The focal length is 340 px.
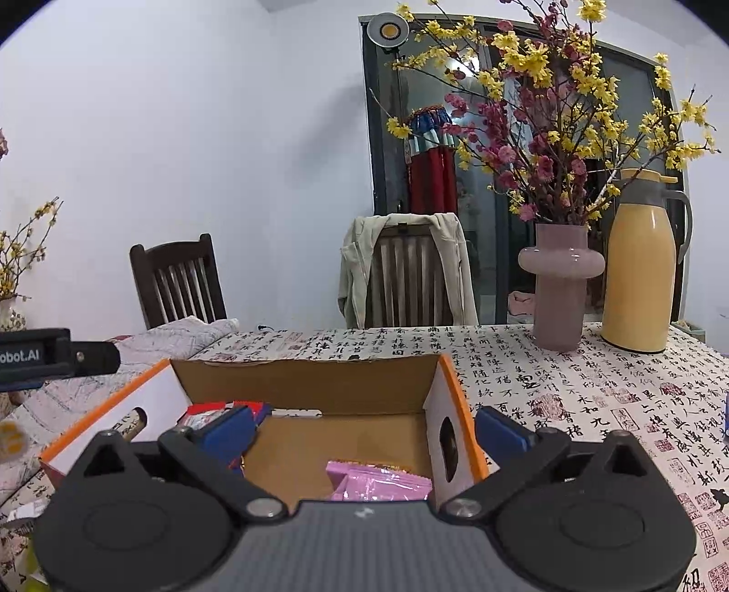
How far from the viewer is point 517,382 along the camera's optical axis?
0.405 m

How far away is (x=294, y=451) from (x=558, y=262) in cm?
44.0

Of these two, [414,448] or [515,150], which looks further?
[515,150]

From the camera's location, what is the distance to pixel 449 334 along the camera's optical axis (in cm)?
59.6

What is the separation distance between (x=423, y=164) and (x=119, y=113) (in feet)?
3.891

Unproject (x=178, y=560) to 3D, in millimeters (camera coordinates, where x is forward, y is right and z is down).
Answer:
(37, -29, 36)

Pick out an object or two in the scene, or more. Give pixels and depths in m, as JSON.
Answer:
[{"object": "box", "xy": [318, 382], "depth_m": 0.350}, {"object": "red packet", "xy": [205, 410], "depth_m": 0.321}, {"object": "pink snack packet", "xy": [382, 485], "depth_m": 0.204}]

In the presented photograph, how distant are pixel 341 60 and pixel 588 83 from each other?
6.345 feet

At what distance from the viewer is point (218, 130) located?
119.0 centimetres

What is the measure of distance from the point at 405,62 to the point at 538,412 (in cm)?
58.5

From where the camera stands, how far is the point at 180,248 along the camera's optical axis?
1.002 meters

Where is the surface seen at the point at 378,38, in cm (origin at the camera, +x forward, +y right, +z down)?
(111.2, 5.8, -131.4)

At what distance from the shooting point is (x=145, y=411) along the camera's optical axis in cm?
30.1

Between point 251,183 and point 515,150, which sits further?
point 251,183

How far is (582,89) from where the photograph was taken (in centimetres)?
25.9

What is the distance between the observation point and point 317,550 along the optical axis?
0.045 metres

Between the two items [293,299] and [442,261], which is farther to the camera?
[293,299]

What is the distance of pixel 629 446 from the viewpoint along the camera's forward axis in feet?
0.216
